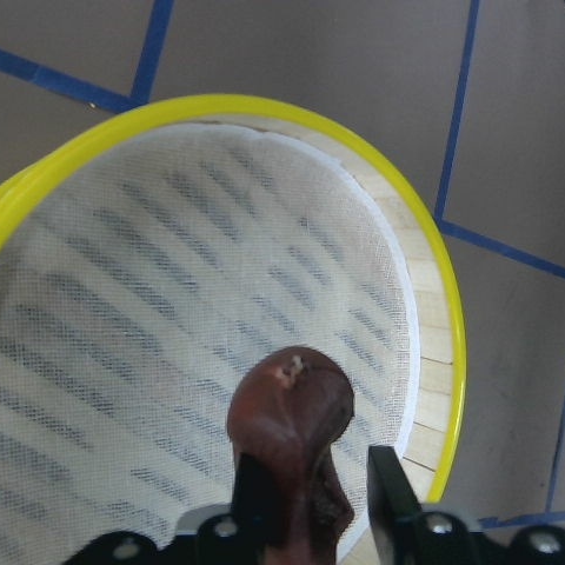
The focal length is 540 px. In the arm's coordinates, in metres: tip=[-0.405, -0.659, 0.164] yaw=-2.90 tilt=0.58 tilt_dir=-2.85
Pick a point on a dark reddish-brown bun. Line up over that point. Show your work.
Dark reddish-brown bun: at (290, 430)
Going straight down, the gripper lands at: (317, 479)
Gap right in the image ~ -0.018 m
Gap up in the image ~ 0.022 m
Image right, in the arm's axes = (cos(yaw), sin(yaw)) = (cos(-2.90), sin(-2.90)) = (-0.971, -0.239)
Image up, in the arm's axes = (-sin(yaw), cos(yaw)) = (0.239, -0.971)
Move = gap right * image right + gap up * image up = -0.018 * (-0.971, -0.239) + 0.022 * (0.239, -0.971) = (0.023, -0.017) m
Goal = tip + move = (-0.405, -0.659) + (0.023, -0.017) = (-0.382, -0.676) m
Length of the move = sqrt(0.023**2 + (-0.017)**2) = 0.029 m
Already lined up (within 0.02 m)? 0.029 >= 0.02, so no
